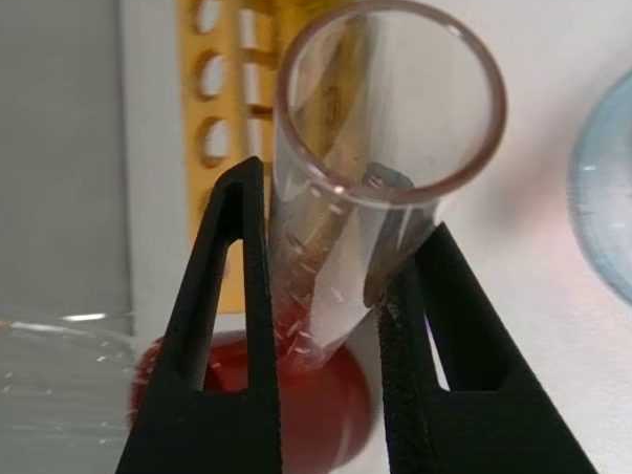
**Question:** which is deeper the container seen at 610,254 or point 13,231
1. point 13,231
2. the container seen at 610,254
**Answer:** 1. point 13,231

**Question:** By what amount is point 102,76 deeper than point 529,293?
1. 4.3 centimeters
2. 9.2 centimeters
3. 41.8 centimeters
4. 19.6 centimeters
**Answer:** 4. 19.6 centimeters

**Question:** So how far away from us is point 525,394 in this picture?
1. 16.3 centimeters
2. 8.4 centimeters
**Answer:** 2. 8.4 centimeters

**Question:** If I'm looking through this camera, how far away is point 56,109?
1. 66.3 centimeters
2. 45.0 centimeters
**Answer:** 2. 45.0 centimeters

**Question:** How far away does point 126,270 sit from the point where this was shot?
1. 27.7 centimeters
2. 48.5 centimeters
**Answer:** 2. 48.5 centimeters

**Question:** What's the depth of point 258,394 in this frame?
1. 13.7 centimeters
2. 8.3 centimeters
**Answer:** 2. 8.3 centimeters

